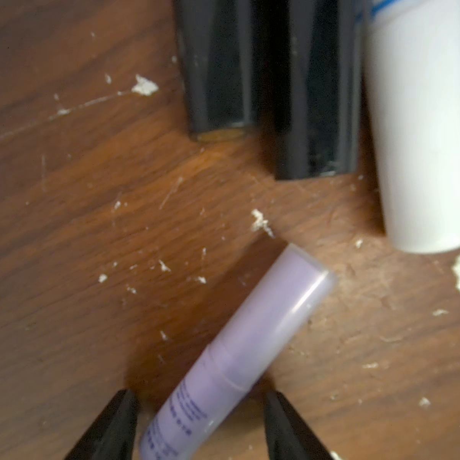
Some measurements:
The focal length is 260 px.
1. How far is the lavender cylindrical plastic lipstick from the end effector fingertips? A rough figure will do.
Approximately 4 cm
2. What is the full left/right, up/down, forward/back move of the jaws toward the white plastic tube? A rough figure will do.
Right 5 cm, up 8 cm, forward 1 cm
